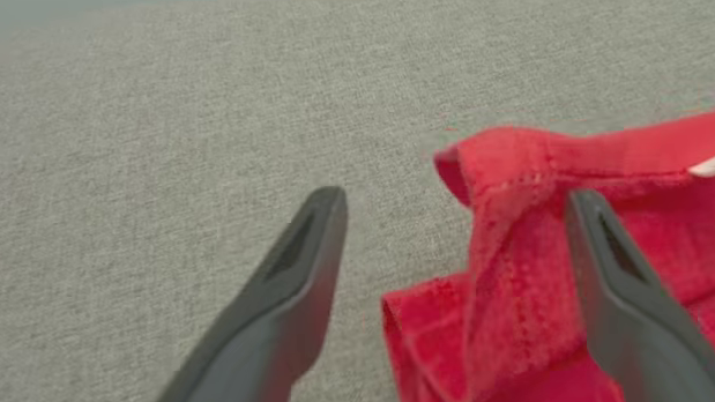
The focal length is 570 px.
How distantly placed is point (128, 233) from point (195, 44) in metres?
0.12

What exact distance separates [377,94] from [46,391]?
14.4 cm

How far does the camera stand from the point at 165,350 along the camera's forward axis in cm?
16.6

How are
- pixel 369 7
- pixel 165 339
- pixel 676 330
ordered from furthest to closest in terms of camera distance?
pixel 369 7 → pixel 165 339 → pixel 676 330

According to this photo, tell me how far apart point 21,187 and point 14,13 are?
1.628ft

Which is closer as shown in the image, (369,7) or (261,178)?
(261,178)

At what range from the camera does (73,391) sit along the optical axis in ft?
0.54

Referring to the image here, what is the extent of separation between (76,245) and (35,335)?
0.03 metres

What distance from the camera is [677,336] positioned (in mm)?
70

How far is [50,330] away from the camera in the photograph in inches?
7.04

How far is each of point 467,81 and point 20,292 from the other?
0.17m

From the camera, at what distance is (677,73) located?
0.20 metres

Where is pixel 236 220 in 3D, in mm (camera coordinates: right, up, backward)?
(-39, -6, -194)

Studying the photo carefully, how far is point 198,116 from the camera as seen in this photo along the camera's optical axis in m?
0.24

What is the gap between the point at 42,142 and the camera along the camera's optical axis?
24.3 cm

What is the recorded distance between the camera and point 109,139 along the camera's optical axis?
23.7 cm

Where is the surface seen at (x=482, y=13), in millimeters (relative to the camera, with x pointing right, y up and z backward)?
(59, 88, -258)

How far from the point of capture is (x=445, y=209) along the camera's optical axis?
0.18 m

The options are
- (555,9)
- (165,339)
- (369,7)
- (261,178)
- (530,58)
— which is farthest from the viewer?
(369,7)

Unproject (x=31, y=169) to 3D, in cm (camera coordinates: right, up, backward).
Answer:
(-12.3, 1.2, -23.2)

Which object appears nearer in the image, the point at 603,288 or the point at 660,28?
the point at 603,288

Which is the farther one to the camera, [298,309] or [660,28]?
[660,28]

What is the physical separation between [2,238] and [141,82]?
0.288 ft
